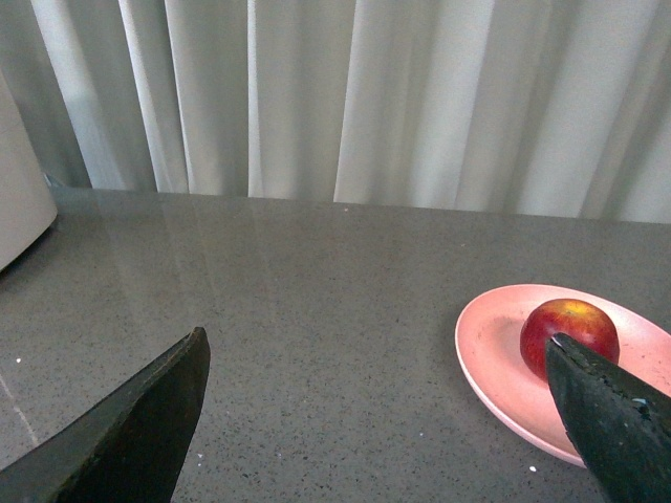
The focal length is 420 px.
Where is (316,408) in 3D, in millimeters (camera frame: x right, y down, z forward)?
(-17, 134, 372)

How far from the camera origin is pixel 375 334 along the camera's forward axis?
454mm

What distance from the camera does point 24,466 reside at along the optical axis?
0.061m

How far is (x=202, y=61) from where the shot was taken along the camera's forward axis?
2.060 ft

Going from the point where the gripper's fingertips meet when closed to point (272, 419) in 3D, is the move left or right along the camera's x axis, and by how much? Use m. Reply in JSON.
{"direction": "left", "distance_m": 0.063}

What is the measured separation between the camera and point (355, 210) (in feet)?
2.390

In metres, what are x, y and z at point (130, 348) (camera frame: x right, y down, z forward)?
(-0.214, 0.095, 0.435)

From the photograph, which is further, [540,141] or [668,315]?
[540,141]

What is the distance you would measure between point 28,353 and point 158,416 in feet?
1.497

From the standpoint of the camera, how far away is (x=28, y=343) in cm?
44.2

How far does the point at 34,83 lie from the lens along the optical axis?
0.702 meters

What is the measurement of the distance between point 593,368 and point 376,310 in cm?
40.8

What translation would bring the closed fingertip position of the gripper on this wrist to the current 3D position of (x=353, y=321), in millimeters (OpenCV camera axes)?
(12, 50, 371)

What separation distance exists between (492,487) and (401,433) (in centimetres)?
7.8

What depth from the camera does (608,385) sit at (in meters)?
0.079

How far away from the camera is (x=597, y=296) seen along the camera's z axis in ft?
1.685

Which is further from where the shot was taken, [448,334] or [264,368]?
[448,334]

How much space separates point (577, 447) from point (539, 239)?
61.2 centimetres

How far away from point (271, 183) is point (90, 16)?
36.3 cm

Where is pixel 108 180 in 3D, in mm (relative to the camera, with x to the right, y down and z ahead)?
(-421, -143, 772)

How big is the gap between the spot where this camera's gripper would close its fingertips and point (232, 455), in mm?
283

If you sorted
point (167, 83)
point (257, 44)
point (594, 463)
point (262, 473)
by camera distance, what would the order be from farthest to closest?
1. point (167, 83)
2. point (257, 44)
3. point (262, 473)
4. point (594, 463)

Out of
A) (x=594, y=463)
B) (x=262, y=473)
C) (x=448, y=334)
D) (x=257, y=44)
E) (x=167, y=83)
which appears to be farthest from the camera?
(x=167, y=83)

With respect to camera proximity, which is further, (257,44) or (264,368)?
(257,44)

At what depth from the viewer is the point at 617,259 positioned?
0.588 metres

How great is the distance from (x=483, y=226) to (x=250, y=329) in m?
0.416

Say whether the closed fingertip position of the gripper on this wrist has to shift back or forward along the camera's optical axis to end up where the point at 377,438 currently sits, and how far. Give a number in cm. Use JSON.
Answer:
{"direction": "forward", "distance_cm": 24.4}
